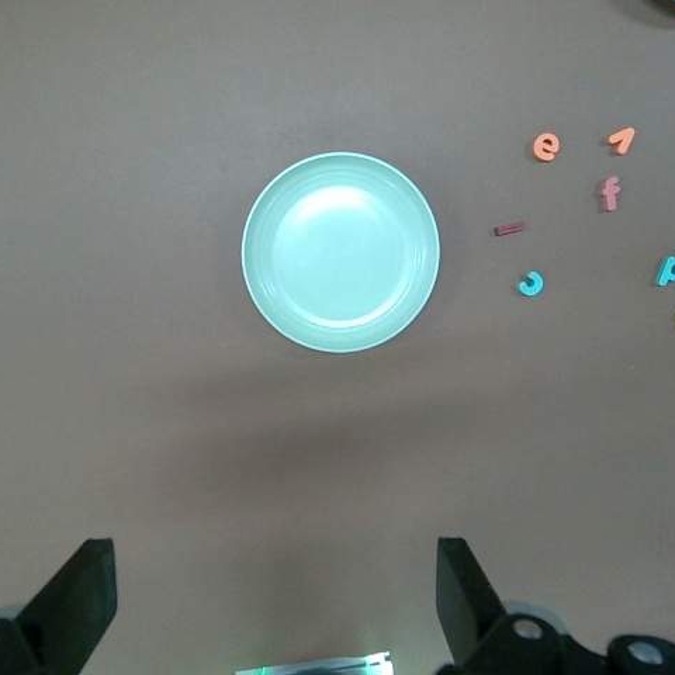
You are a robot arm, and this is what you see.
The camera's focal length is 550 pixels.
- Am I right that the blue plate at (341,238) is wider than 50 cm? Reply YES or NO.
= NO
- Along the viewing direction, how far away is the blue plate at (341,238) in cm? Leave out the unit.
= 56.0
